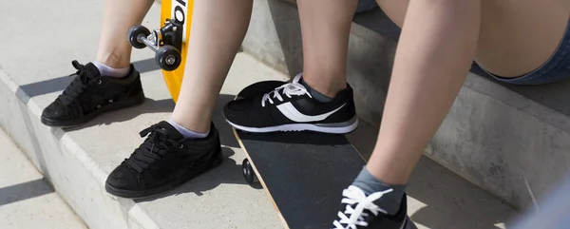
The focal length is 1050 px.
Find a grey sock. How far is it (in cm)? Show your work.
Position in the image: (380, 186)
Opposite edges: (358, 175), (399, 204)
Apparent span = sqrt((399 - 358)**2 + (204 - 175)**2) = 50 px
Real span ~ 8.2 cm
Distance = focal length * real span / apparent span = 1050 * 8.2 / 50 = 172.2 cm
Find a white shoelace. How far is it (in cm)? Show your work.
Position in the image: (286, 91)
Opposite edges: (261, 100), (303, 85)
Apparent span = sqrt((303 - 261)**2 + (100 - 85)**2) = 45 px
Real span ~ 8.8 cm
Distance = focal length * real span / apparent span = 1050 * 8.8 / 45 = 205.3 cm
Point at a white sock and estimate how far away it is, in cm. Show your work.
Position in the image: (188, 132)
Opposite edges: (168, 123), (205, 137)
Apparent span = sqrt((205 - 168)**2 + (137 - 123)**2) = 40 px
Real span ~ 7.9 cm
Distance = focal length * real span / apparent span = 1050 * 7.9 / 40 = 207.4 cm
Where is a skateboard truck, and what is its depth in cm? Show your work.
Position in the image: (160, 43)
Opposite edges: (129, 28), (180, 52)
Apparent span = sqrt((180 - 129)**2 + (52 - 28)**2) = 56 px
Real span ~ 11.8 cm
Distance = focal length * real span / apparent span = 1050 * 11.8 / 56 = 221.2 cm
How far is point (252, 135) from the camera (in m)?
2.10
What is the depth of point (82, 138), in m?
2.29
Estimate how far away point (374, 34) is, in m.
2.21
